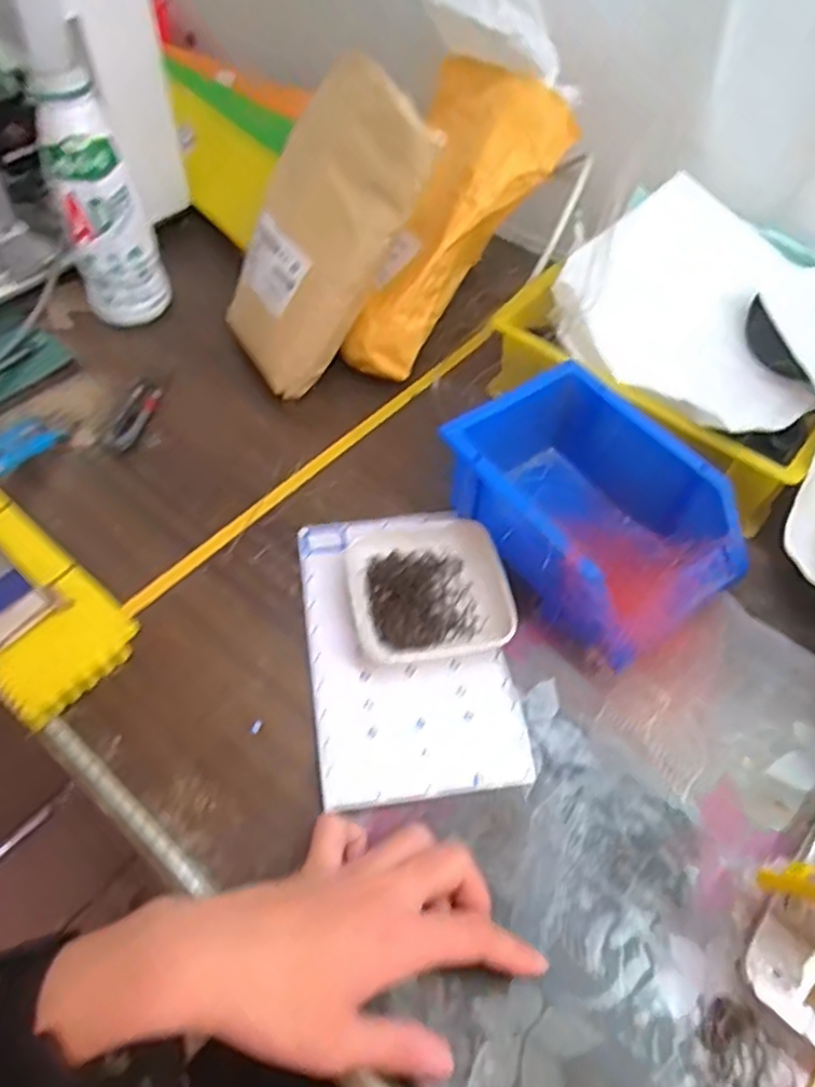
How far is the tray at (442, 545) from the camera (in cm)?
47.8
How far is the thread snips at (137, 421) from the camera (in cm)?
57.9
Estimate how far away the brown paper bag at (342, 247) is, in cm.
54.9
